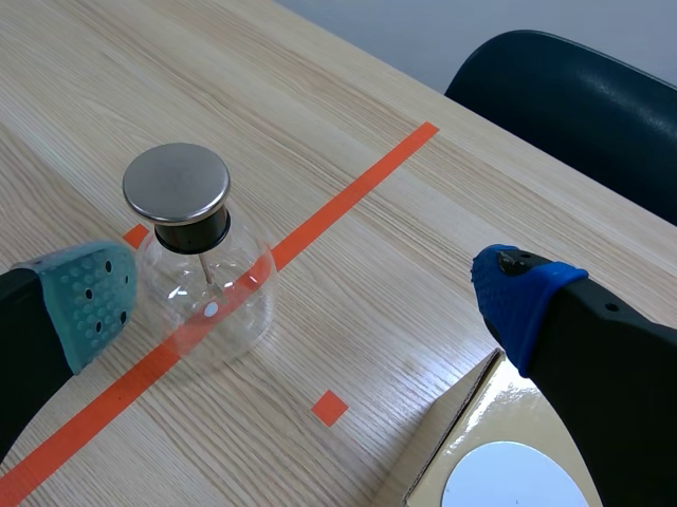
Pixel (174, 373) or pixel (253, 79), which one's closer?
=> Pixel (174, 373).
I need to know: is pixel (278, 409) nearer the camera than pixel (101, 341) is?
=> No.
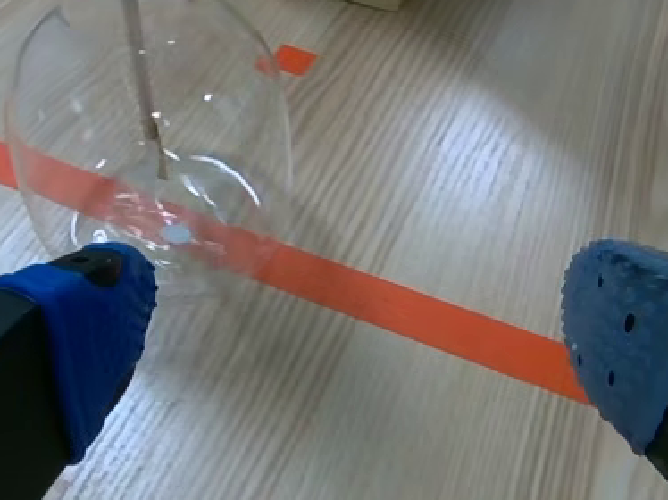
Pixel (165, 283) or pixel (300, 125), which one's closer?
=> Pixel (165, 283).
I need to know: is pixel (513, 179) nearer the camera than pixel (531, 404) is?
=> No.
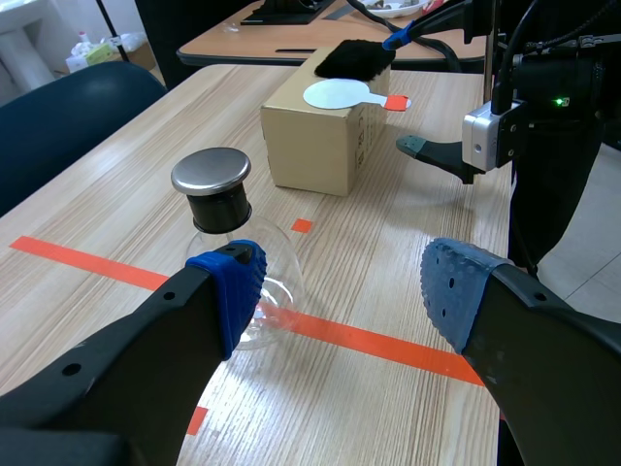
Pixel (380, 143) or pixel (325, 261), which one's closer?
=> Pixel (325, 261).
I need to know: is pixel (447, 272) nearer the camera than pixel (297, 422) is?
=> Yes.
